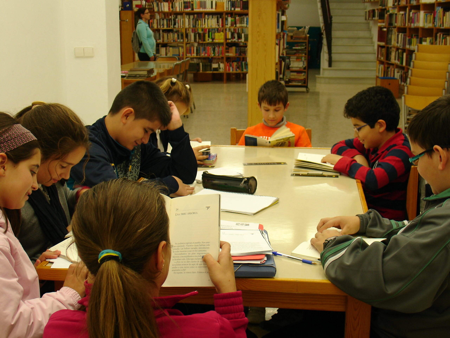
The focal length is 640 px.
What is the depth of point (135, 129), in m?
2.285
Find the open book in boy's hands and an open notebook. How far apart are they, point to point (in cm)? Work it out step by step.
Open book in boy's hands: pixel (273, 139), depth ≈ 311.3 cm
Open notebook: pixel (315, 253), depth ≈ 181.9 cm
Gap across the image ≈ 38.3 cm
Depth gap = 311.3 − 181.9 = 129.4 cm
Distance = √(gap across the image² + depth gap²) = √(38.3² + 129.4²) = 134.9 cm
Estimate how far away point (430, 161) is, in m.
1.711
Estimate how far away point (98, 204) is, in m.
1.433
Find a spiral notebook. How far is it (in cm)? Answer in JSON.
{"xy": [241, 201], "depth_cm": 221.7}
